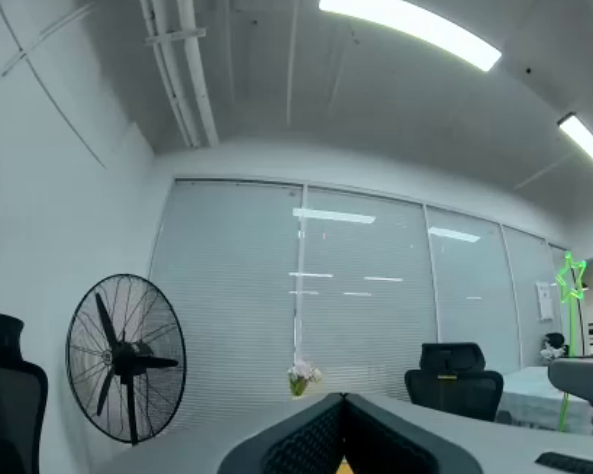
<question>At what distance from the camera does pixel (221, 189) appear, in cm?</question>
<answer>approx. 187.5 cm</answer>
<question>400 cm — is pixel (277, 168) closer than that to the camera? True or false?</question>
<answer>true</answer>
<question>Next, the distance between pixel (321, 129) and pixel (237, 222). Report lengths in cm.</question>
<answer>approx. 127.2 cm</answer>
